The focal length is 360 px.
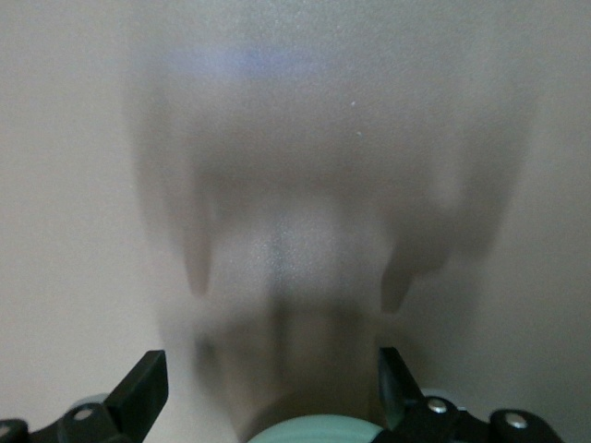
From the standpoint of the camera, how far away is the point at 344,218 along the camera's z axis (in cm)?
15.5

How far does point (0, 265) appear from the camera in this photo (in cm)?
17.9

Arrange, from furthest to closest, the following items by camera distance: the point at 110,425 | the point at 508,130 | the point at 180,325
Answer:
the point at 180,325 → the point at 508,130 → the point at 110,425

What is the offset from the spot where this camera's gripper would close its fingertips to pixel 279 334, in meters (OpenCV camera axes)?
(0.002, -0.004, 0.016)

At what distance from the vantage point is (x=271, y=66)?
136 mm

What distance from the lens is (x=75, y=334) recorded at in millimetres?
191

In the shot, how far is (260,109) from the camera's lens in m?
0.14

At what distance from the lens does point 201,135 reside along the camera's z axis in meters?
0.15

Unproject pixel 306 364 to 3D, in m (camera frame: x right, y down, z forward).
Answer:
(0.004, 0.073, 0.184)

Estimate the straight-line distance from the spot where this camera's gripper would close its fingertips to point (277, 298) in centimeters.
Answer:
2.5

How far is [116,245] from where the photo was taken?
170 mm

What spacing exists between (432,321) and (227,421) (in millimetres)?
128

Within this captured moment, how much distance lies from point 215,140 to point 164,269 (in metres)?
0.07

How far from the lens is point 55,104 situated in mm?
149

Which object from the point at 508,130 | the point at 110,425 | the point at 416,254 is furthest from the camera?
the point at 416,254

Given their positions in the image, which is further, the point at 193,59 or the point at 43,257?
the point at 43,257

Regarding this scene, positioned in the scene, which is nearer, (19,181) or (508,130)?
(508,130)

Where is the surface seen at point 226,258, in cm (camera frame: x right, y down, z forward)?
(-3.3, 1.7, 16.7)

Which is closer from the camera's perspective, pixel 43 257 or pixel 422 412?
pixel 422 412

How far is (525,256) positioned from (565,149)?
46mm

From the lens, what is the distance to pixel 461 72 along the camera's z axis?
13.1 centimetres

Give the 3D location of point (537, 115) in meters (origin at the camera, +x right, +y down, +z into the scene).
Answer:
(0.091, -0.041, 0.134)

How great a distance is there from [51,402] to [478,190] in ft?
0.85

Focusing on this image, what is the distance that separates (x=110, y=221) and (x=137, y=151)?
37mm

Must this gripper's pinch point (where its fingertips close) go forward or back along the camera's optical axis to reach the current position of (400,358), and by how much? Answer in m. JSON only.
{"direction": "back", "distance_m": 0.028}

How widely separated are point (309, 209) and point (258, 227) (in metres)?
0.03

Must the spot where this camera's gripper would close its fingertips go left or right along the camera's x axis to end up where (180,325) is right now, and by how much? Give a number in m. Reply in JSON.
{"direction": "left", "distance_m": 0.049}
